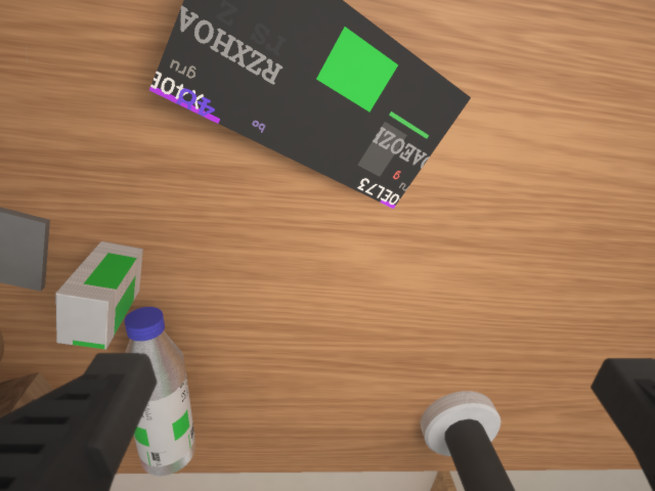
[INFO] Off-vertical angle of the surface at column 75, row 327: 90°
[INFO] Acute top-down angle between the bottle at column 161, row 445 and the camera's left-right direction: 86°
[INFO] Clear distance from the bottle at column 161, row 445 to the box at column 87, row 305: 9 mm
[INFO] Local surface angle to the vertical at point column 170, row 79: 79°
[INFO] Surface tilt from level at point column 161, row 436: 14°
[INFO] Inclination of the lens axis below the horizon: 62°
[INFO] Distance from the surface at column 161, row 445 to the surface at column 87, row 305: 180 mm
